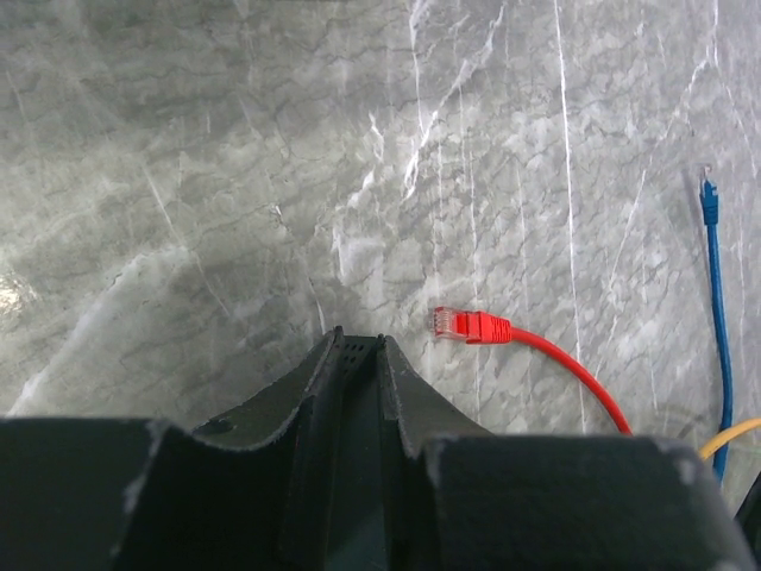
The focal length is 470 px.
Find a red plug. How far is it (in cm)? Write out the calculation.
Location: (473, 327)
Edges: (470, 343), (474, 311)
Size in pixels = sqrt((474 - 470)^2 + (343 - 311)^2) = 32 px
True size: about 1.4 cm
Distance = focal length * true size / size in pixels = 470 * 1.4 / 32 = 20.6 cm
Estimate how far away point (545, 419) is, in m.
0.234
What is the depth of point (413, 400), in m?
0.091
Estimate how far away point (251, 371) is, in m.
0.155
